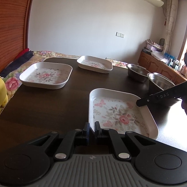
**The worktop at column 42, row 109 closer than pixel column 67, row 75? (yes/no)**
yes

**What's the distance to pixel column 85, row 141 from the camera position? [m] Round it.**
0.09

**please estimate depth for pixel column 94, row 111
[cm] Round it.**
21

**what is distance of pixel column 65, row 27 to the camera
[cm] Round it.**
170

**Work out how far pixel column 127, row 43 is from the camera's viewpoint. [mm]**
1984

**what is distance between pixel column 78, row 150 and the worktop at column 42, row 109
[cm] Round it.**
11

